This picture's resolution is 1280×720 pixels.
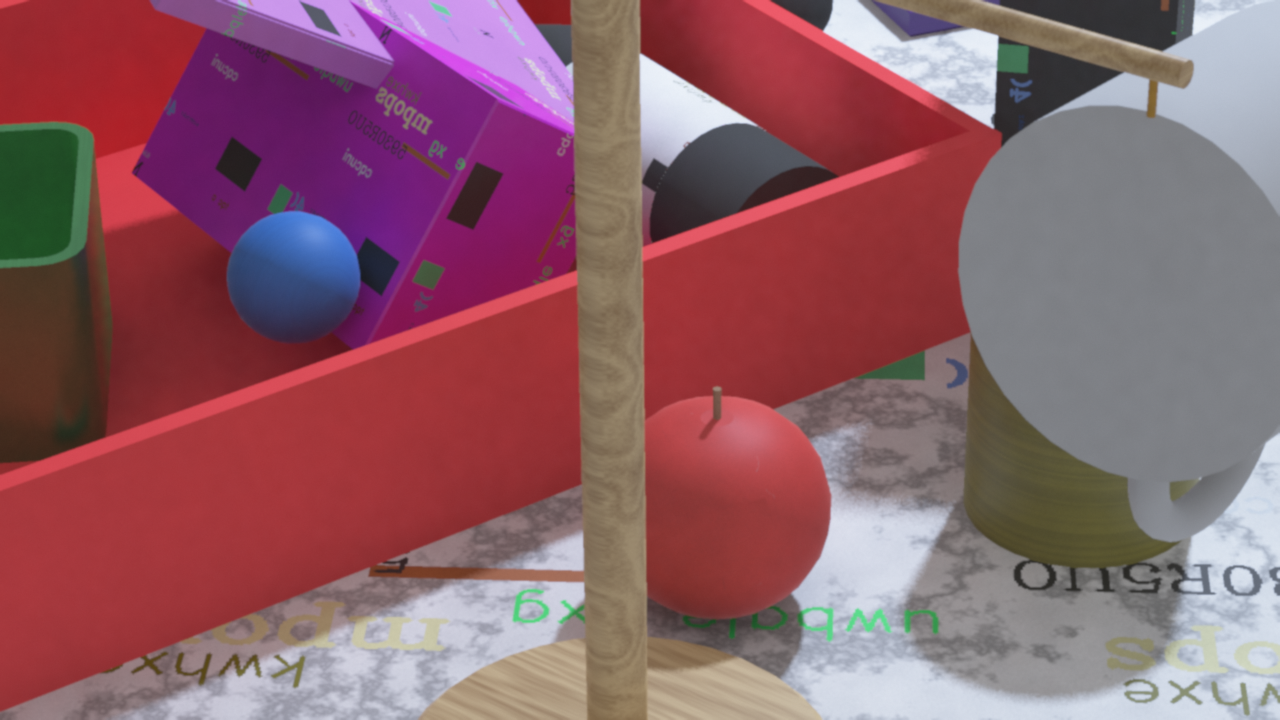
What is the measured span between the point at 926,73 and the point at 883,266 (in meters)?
0.23

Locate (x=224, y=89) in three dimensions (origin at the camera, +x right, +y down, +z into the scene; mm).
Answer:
(-145, -94, 1226)

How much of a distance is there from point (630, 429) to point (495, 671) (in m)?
0.13

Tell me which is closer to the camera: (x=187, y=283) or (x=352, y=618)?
(x=352, y=618)

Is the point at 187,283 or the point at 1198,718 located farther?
the point at 187,283

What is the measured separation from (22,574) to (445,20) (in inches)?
11.69

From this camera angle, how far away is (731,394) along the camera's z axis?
1.17 meters

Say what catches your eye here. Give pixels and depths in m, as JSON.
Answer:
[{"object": "ball", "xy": [293, 277], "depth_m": 1.118}]

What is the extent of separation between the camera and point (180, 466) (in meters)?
1.05

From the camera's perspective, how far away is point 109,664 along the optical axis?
41.81 inches

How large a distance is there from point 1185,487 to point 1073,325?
0.30m

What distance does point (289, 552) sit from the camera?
3.561 ft

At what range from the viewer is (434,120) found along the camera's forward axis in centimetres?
114.7

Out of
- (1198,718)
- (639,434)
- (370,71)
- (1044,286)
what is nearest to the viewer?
(1044,286)

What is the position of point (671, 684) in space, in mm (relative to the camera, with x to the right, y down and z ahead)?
(9, 95, 1030)

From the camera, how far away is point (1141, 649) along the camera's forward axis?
1.07 m

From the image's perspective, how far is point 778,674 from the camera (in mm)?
1057

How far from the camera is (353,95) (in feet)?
3.87
